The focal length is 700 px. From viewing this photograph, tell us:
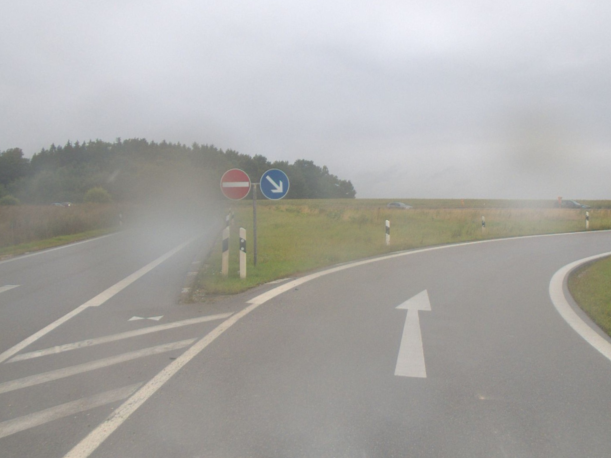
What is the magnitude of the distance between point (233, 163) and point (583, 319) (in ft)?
32.3

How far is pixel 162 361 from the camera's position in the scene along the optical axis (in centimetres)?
697

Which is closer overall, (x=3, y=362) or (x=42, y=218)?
(x=3, y=362)

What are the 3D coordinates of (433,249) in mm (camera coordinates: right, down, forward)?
(4489, 691, 24348)

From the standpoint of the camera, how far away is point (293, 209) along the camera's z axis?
694 inches

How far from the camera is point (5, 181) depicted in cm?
1875

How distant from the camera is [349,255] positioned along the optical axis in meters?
20.9

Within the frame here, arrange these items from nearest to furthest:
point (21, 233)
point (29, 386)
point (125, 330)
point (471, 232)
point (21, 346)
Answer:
1. point (29, 386)
2. point (21, 346)
3. point (125, 330)
4. point (471, 232)
5. point (21, 233)

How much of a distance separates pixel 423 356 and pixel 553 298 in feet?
20.8

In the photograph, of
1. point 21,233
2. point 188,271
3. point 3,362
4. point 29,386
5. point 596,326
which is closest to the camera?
point 29,386

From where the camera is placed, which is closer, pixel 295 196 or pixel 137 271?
pixel 137 271

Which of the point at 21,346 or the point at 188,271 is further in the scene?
the point at 188,271

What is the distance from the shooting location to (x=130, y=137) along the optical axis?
55.5 feet

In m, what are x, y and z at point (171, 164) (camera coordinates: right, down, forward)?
(-3.23, -1.51, 17.18)

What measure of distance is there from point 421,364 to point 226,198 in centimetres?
1116

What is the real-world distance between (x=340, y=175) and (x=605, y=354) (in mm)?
10379

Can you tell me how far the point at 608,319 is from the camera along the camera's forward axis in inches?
410

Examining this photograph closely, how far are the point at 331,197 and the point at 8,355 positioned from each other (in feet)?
36.2

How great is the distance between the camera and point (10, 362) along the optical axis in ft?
22.8

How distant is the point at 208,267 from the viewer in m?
16.9

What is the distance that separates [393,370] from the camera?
22.1ft

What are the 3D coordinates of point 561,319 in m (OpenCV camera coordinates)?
(3.84, 1.30, 10.32)

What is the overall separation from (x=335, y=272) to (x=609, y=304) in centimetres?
648
